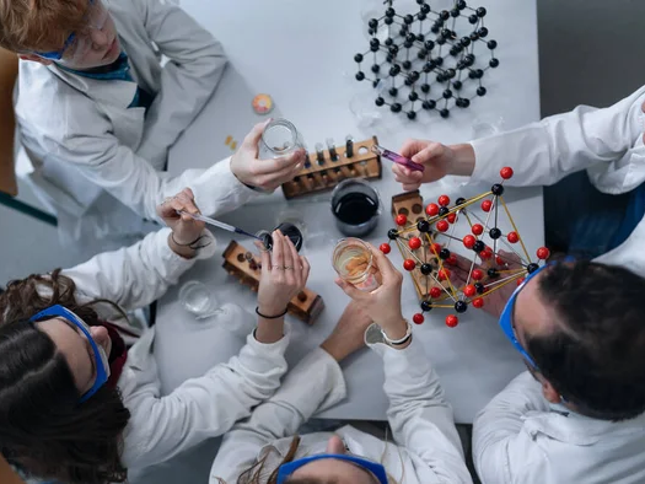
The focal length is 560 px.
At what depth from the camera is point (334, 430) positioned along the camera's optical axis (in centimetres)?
137

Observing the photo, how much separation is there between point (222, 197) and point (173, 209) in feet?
0.38

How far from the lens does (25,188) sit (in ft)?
7.72

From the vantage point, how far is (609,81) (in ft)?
6.99

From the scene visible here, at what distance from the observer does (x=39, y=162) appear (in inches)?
62.7

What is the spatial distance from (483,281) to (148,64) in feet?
3.52

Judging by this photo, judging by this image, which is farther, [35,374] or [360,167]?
[360,167]

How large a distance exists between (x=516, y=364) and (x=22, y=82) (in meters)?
1.34

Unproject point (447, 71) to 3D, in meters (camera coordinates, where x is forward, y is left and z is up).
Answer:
(1.34, -0.30, 0.41)

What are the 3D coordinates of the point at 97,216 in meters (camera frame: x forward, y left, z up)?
(1.72, 0.69, 0.08)

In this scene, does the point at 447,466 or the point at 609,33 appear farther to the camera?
the point at 609,33

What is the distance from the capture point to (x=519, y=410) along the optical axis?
3.83 ft

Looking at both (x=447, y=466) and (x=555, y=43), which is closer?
(x=447, y=466)

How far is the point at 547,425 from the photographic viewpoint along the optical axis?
3.44 feet

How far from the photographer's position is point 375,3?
1.46 metres

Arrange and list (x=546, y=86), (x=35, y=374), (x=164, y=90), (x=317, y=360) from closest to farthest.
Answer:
(x=35, y=374), (x=317, y=360), (x=164, y=90), (x=546, y=86)

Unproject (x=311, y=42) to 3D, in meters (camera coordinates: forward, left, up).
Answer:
(1.47, 0.03, 0.52)

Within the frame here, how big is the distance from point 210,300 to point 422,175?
0.57m

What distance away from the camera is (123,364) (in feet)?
4.11

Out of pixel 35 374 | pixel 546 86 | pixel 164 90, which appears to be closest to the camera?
pixel 35 374

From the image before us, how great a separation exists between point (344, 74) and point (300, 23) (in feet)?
0.64

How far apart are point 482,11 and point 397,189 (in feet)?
1.49

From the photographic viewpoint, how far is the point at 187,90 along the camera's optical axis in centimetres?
145
